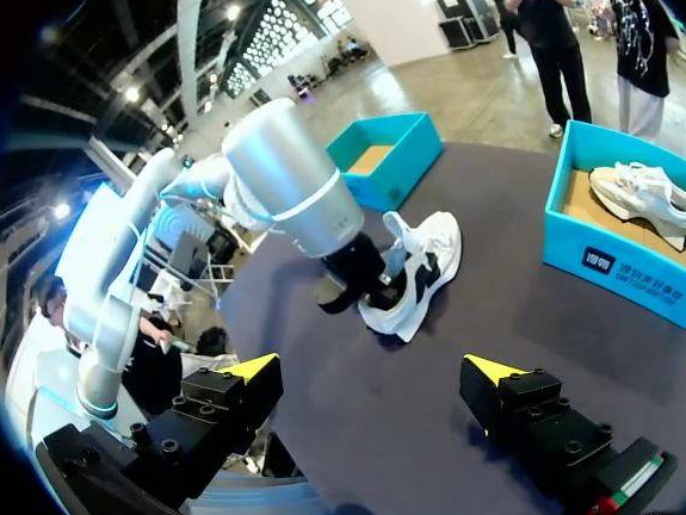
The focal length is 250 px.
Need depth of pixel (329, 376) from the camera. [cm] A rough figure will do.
51cm
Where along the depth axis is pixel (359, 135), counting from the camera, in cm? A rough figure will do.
92cm
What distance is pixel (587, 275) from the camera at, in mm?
273mm
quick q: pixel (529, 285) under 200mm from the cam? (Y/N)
N
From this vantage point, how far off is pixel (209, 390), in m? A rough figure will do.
0.07m
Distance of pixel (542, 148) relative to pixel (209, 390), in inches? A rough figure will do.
86in
